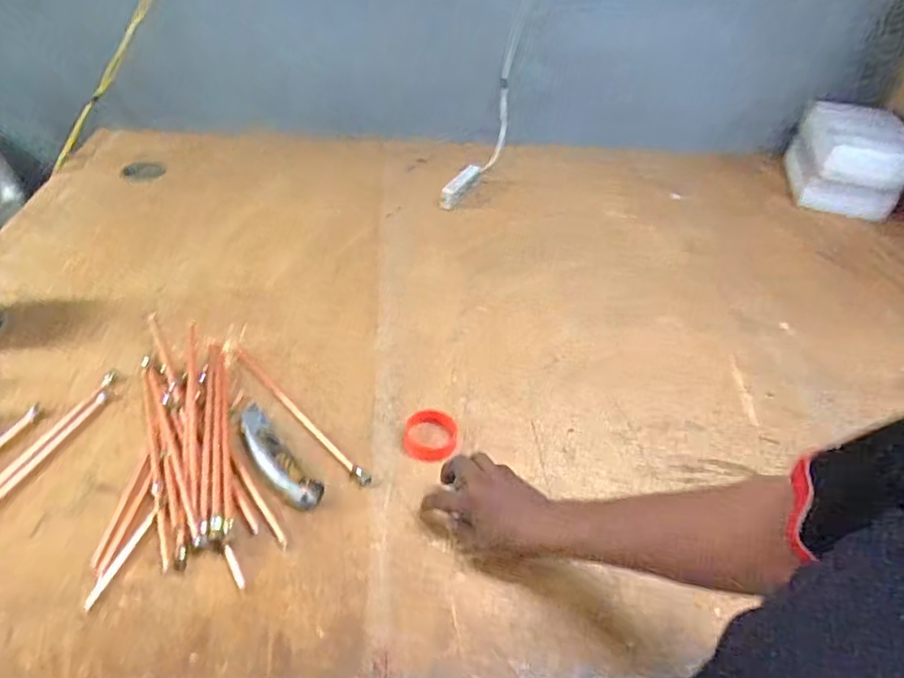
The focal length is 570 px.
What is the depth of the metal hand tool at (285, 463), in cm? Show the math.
Opposite edges: (240, 410), (317, 505)
Actual size across the view ≈ 14.7 cm
Size in the image = √((317 - 240)² + (505 - 410)²) = 122 px
Depth = focal length × actual size / size in the image = 570 × 14.7 / 122 = 68.7 cm
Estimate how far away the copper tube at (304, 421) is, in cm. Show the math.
Opposite edges: (231, 345), (371, 486)
Actual size across the view ≈ 25.7 cm
Size in the image = √((371 - 231)² + (486 - 345)²) = 199 px
Depth = focal length × actual size / size in the image = 570 × 25.7 / 199 = 73.6 cm
